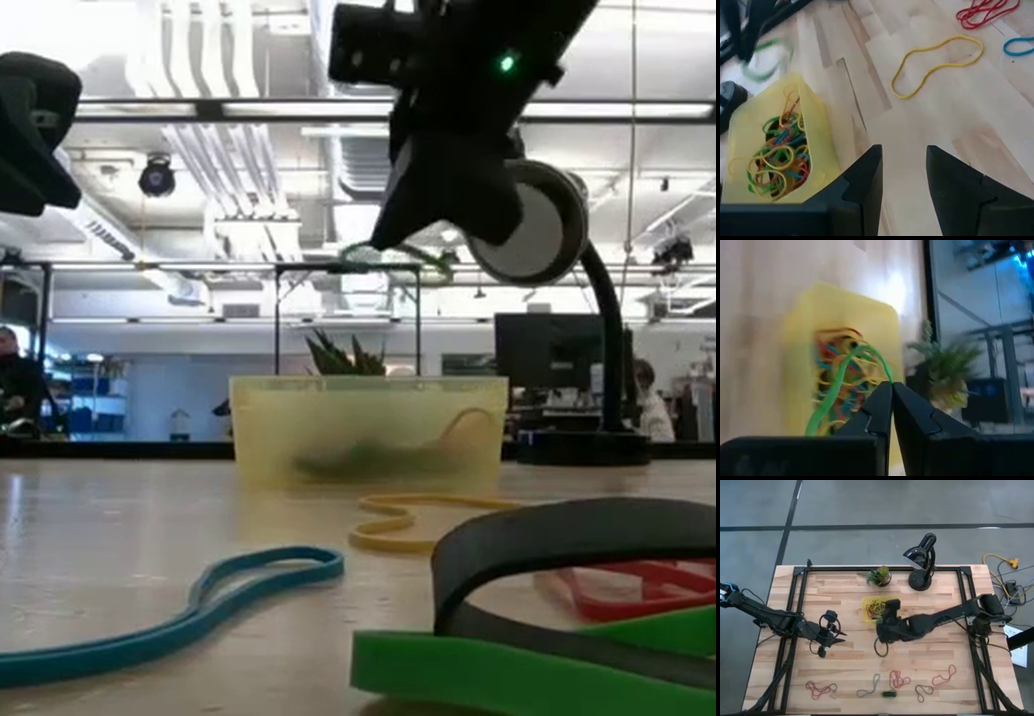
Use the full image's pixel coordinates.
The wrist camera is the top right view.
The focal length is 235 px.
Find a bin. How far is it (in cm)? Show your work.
Pixel: (816, 108)
Opposite edges: (728, 138), (832, 138)
Size in pixels = 832 - 728 = 104 px
Actual size ≈ 14.7 cm
Depth = focal length × actual size / size in pixels = 235 × 14.7 / 104 = 33.2 cm
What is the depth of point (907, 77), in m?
0.323
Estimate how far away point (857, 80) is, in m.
0.365
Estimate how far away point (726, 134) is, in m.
0.456
